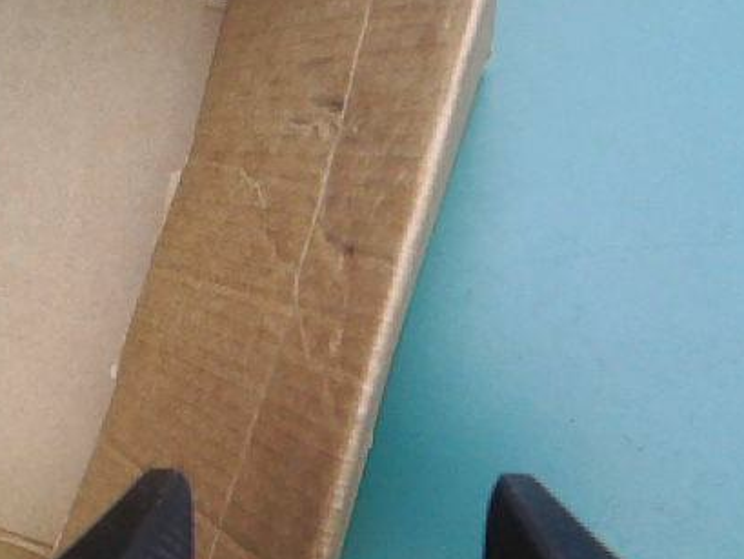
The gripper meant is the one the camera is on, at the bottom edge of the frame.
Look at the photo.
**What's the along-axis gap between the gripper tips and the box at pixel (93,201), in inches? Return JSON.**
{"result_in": 6.5}

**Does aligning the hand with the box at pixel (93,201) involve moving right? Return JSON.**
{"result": false}

